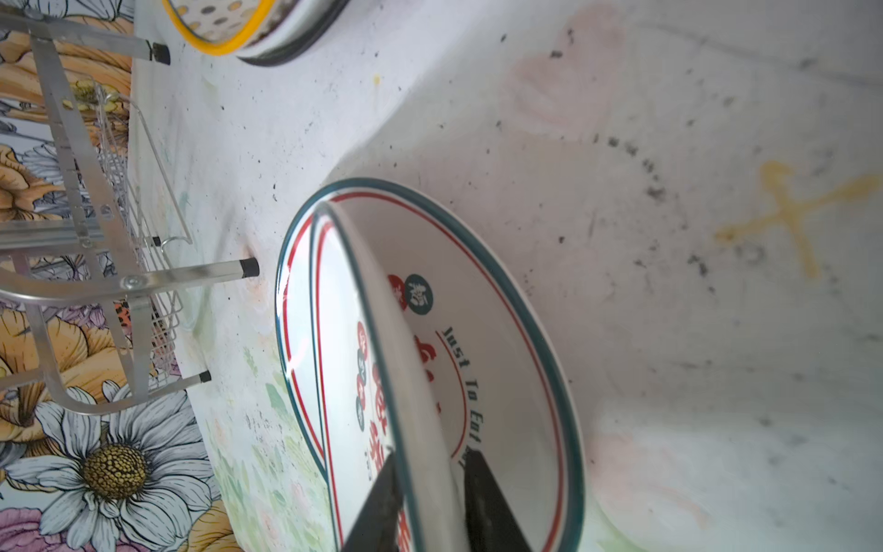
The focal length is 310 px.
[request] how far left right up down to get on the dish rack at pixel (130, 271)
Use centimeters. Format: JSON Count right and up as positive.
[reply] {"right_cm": -20.9, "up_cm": 0.3}
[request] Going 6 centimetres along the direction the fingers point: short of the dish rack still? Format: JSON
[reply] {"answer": true}
